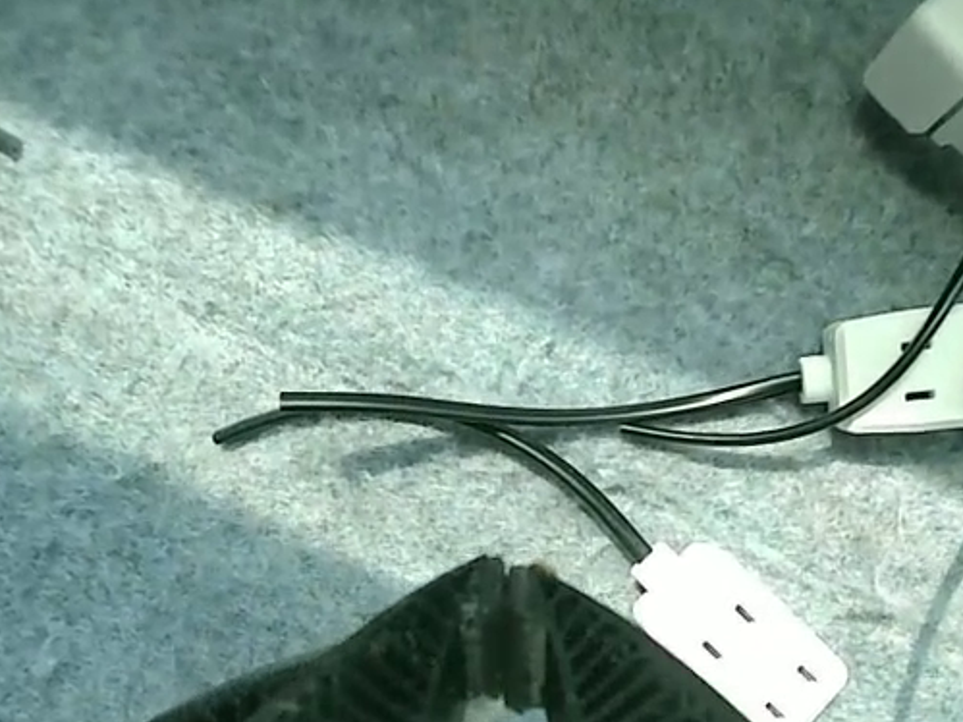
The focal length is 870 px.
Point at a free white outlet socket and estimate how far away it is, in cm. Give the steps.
Pixel: (738, 649)
Edge pixels: (649, 557), (823, 710)
Apparent span = sqrt((823 - 649)**2 + (710 - 557)**2) = 232 px
Real span ~ 5.9 cm
Depth = focal length * real span / apparent span = 870 * 5.9 / 232 = 22.1 cm
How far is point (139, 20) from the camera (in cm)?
19.8
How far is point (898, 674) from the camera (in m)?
0.218
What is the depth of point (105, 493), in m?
0.216
